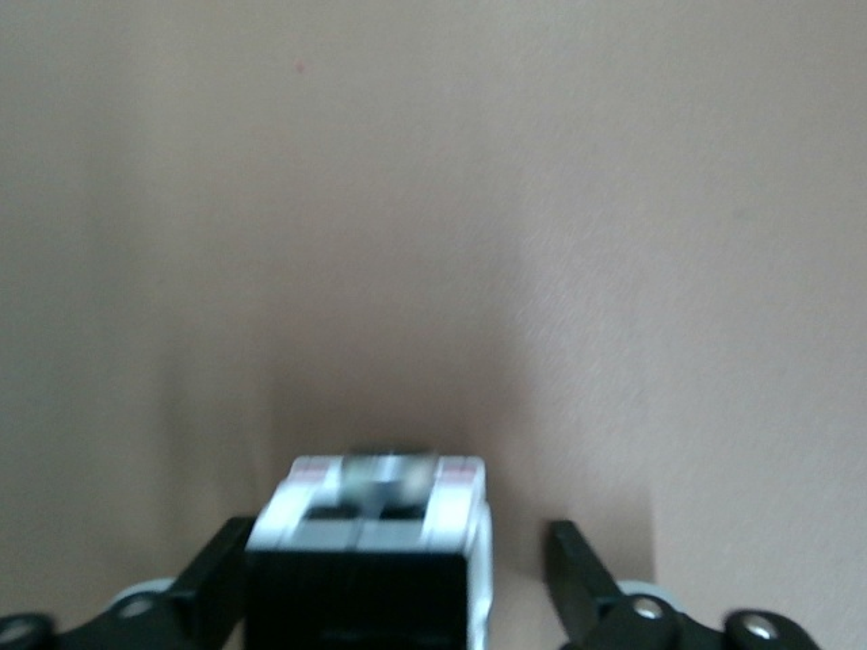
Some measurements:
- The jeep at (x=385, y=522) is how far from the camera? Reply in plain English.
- 11.8 cm or so.
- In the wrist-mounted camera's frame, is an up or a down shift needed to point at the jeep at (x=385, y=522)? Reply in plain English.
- Up, in its own frame.
